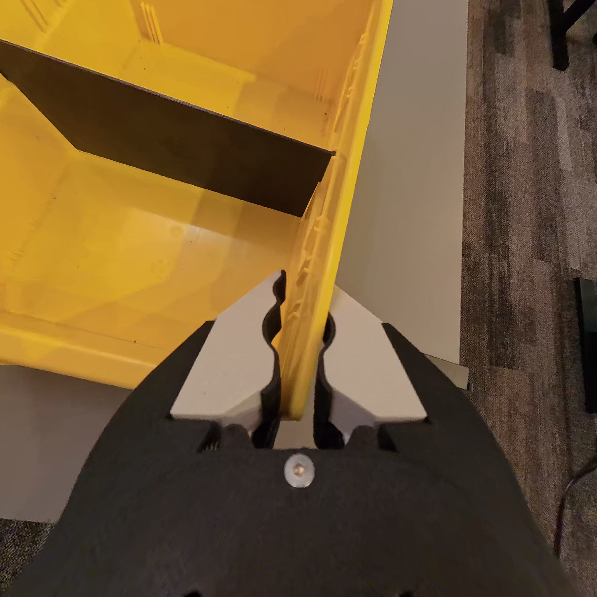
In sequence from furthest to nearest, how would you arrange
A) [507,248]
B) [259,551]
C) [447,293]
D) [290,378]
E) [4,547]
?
[507,248] > [4,547] > [447,293] > [290,378] > [259,551]

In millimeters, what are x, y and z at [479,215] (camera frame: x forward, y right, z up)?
(1108, 801, 367)

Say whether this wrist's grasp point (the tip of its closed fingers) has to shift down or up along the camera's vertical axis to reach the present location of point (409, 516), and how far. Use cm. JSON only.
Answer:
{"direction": "down", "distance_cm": 5.3}

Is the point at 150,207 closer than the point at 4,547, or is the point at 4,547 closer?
the point at 150,207

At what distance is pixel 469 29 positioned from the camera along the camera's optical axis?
53.67 inches

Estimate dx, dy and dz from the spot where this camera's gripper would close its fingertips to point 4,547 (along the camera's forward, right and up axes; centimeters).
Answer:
(50.4, -77.2, -66.8)

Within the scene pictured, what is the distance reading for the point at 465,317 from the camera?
39.28 inches

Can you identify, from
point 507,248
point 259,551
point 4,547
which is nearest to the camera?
point 259,551

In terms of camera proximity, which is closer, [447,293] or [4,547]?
[447,293]

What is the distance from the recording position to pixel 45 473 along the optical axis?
154 mm

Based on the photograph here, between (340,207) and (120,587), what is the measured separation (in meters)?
0.12

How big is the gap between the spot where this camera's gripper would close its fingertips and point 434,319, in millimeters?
136

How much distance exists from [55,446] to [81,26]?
0.910ft

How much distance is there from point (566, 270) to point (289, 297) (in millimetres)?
1547

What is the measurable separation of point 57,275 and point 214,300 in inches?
4.19

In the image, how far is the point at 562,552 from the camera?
87.6 cm

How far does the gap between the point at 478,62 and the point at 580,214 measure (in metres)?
0.94

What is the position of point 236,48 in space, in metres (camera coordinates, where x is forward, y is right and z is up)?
(0.213, -0.053, 0.212)

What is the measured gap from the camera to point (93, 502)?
0.05 m

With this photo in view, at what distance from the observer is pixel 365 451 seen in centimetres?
5.3

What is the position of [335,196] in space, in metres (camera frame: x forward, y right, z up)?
(0.117, 0.017, 0.048)

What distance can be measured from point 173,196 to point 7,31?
0.353ft

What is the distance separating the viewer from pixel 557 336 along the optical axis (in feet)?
3.42

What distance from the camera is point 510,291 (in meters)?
1.05

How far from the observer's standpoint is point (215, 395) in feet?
0.22

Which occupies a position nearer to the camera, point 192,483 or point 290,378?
point 192,483

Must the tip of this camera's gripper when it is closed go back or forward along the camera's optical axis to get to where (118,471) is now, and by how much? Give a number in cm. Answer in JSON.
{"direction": "back", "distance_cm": 10.0}
